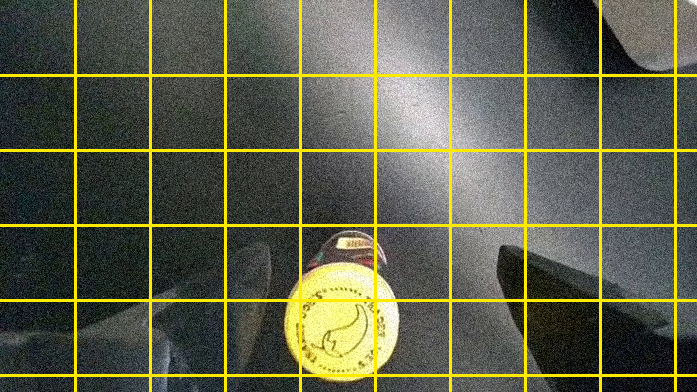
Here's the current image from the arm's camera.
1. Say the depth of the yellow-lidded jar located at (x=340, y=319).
About 144 mm
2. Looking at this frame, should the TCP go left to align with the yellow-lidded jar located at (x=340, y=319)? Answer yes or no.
Yes
